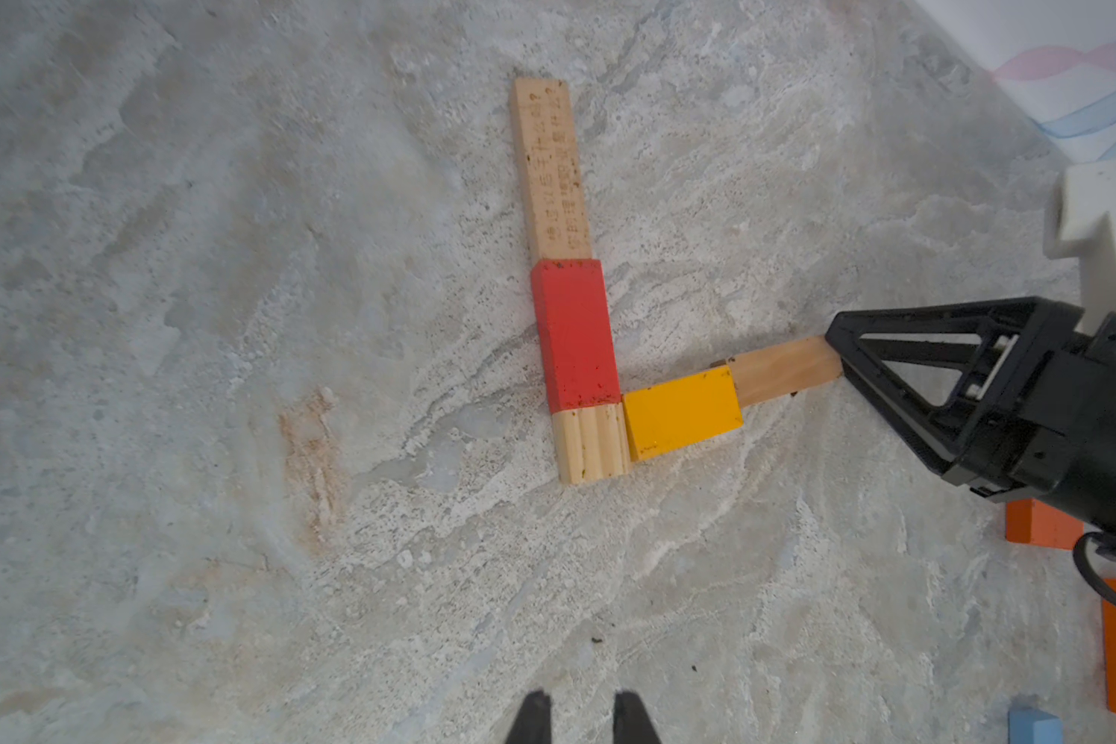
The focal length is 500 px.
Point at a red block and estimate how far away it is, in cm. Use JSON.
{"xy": [575, 332], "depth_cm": 21.3}
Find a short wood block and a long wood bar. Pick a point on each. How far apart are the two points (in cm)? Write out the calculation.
Short wood block: at (782, 368), depth ≈ 25.8 cm
Long wood bar: at (551, 166), depth ≈ 21.5 cm
Offset across the image ≈ 13.9 cm
Depth offset = 25.8 − 21.5 = 4.3 cm
Distance = √(offset across the image² + depth offset²) = √(13.9² + 4.3²) = 14.5 cm
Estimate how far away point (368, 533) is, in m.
0.192
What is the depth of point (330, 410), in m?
0.190
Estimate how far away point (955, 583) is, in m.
0.316
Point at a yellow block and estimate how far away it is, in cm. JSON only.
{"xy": [682, 412], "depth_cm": 23.1}
